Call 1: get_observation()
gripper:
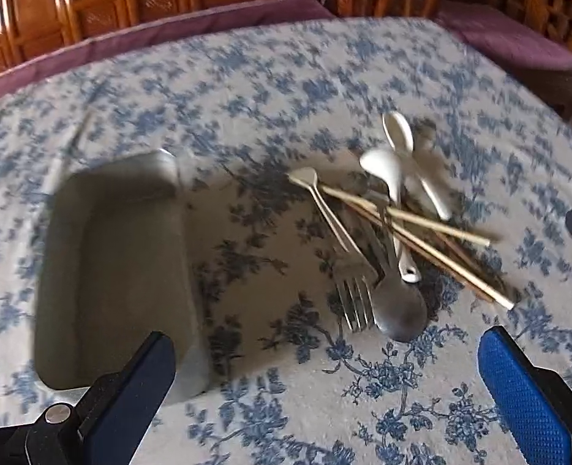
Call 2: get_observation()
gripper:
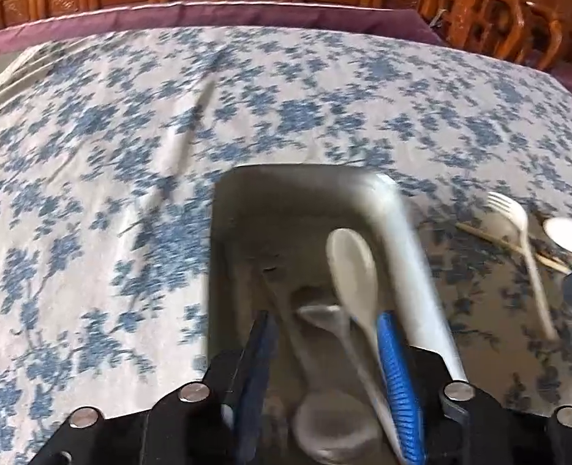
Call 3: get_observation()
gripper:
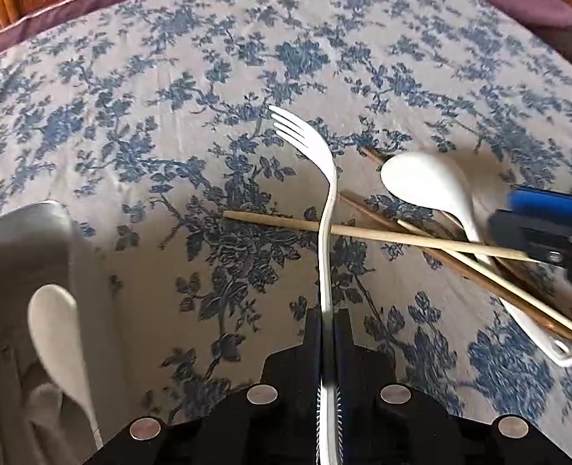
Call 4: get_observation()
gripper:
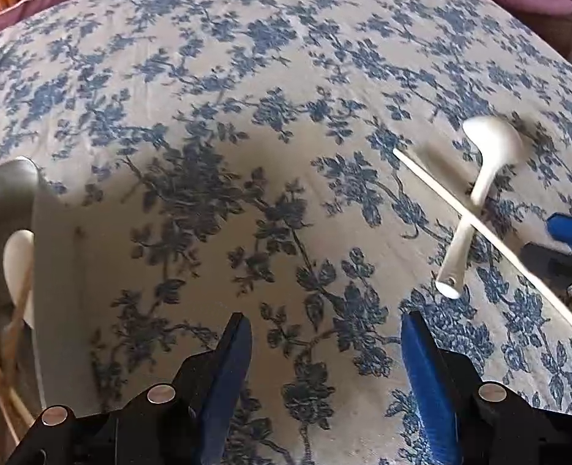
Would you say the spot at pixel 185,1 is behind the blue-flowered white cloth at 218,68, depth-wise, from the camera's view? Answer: Yes
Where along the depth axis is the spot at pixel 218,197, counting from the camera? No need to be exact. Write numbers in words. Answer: Two hundred thirty-one millimetres
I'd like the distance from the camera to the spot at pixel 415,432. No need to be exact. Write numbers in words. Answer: One hundred fifty-seven millimetres
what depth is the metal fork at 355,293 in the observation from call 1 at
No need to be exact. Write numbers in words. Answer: Two hundred eighty-seven millimetres
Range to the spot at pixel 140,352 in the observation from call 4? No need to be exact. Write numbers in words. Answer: One hundred eighty-one millimetres
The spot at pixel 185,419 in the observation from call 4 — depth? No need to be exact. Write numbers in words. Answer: Seventy-five millimetres
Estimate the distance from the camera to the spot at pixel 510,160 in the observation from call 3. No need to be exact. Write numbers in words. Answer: Two hundred fifty-two millimetres
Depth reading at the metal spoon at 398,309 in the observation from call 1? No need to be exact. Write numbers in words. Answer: Two hundred sixty-seven millimetres
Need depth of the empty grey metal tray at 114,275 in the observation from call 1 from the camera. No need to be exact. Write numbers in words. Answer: Three hundred four millimetres
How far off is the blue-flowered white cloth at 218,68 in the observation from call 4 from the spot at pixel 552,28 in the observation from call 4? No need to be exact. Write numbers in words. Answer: One thousand seventy-seven millimetres
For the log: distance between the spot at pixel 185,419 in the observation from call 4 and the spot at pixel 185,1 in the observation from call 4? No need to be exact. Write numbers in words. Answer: Four hundred fifty-nine millimetres
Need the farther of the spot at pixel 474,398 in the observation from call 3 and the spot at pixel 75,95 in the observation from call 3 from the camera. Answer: The spot at pixel 75,95 in the observation from call 3
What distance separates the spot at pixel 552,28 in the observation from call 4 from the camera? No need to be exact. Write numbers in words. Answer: Seven hundred ninety millimetres
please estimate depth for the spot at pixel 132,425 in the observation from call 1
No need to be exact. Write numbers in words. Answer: Eighty-six millimetres
